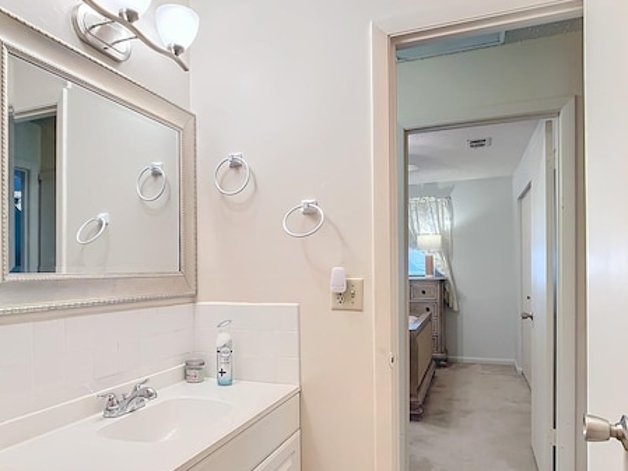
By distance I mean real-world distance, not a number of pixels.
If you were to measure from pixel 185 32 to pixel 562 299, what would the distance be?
210 cm

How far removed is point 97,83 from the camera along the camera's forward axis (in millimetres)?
1369

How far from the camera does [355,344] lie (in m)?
1.59

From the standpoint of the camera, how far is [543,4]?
4.87 feet

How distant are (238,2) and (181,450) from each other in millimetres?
1630

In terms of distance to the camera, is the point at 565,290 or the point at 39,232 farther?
the point at 565,290

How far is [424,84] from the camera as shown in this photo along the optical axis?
2.53 metres

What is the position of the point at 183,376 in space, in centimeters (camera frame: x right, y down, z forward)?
(-50, 54, 166)

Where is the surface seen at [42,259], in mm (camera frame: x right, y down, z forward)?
(-735, 65, 1160)

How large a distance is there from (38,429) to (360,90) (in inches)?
57.0

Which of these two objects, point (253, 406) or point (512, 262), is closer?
point (253, 406)

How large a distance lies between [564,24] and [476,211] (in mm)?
3812

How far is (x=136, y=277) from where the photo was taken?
58.2 inches

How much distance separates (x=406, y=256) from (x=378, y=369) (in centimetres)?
102

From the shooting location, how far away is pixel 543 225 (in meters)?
2.99

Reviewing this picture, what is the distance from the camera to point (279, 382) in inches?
65.0

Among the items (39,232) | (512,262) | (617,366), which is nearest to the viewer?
(617,366)

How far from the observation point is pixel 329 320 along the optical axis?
1.62m

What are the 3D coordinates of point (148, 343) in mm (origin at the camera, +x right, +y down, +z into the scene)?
(-580, 378, 1511)

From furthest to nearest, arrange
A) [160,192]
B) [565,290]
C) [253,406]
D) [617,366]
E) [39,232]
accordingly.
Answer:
1. [565,290]
2. [160,192]
3. [253,406]
4. [39,232]
5. [617,366]

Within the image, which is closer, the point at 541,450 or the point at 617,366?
the point at 617,366

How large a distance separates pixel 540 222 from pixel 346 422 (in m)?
2.26

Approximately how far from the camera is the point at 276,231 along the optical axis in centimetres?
170
